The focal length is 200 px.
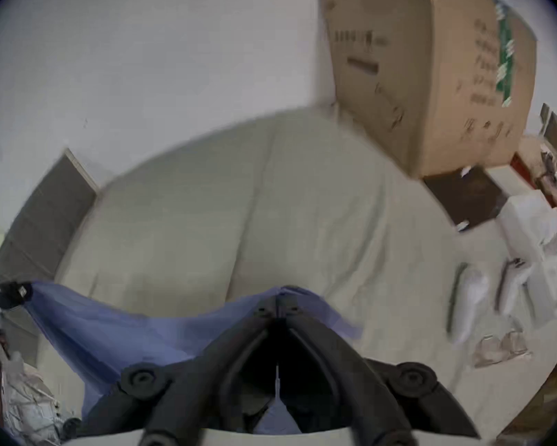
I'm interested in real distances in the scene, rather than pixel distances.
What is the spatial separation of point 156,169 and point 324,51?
3.097 ft

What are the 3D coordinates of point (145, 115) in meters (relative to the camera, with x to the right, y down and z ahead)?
(-0.634, -0.507, 0.699)

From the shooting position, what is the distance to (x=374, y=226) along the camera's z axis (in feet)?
1.152

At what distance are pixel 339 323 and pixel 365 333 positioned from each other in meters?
0.044

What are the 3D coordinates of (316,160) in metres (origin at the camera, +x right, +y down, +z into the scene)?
(0.107, -0.171, 0.518)

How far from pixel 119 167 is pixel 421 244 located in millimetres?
1358

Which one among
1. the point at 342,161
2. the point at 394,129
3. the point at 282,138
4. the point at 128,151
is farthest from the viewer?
the point at 128,151

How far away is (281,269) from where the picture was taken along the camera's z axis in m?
0.344

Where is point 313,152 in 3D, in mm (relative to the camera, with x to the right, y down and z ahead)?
(103, -205, 546)

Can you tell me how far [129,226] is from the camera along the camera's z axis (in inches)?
22.54

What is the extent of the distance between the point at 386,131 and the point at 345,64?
1.015ft

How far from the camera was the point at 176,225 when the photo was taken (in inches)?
19.59

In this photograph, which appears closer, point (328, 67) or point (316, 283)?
point (316, 283)

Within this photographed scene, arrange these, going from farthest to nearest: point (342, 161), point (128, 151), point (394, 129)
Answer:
point (128, 151) > point (342, 161) > point (394, 129)

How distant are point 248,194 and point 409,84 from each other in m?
0.456

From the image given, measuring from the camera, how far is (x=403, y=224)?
33.5 centimetres

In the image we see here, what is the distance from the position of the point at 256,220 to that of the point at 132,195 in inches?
27.88

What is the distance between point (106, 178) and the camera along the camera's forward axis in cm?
88.7

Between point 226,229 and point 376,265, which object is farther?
point 226,229

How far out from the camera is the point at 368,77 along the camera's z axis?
408 mm

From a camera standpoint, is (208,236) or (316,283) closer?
(316,283)

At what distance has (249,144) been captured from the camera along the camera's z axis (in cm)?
68.2

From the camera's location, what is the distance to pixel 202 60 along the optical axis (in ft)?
1.903
